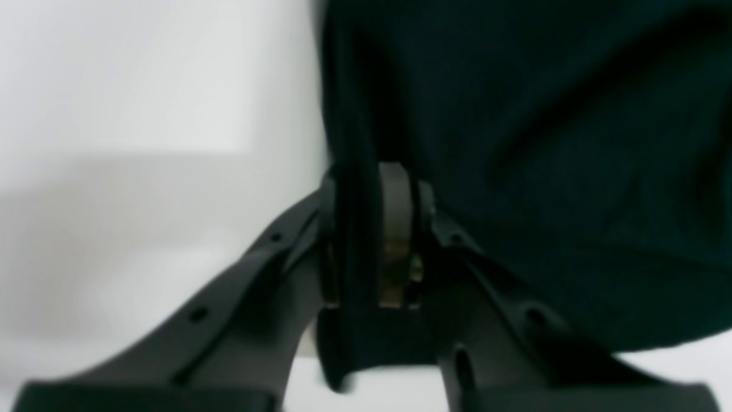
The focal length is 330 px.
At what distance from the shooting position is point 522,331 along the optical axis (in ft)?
0.188

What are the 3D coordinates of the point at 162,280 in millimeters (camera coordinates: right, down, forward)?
(-107, 39, 176)

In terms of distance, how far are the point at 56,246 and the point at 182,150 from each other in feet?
0.270

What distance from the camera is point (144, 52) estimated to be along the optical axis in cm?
15.8

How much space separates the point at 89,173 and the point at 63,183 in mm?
14

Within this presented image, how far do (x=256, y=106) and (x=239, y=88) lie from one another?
0.038 ft

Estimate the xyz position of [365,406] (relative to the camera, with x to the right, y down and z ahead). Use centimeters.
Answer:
(0.0, 11.6, 19.1)

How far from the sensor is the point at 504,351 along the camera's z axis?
60 millimetres

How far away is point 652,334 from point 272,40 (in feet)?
0.836

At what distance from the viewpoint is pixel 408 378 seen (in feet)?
0.624

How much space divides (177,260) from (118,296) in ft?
0.122

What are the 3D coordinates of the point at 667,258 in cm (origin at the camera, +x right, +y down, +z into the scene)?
(16.1, 2.8, 17.2)

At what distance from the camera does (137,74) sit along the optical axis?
0.159 m

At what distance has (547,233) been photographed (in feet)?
0.534

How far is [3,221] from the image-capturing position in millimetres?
167

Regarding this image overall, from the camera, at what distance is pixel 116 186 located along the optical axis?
0.550 feet

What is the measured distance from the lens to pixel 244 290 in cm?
6.7

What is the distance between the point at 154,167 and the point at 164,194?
0.046ft
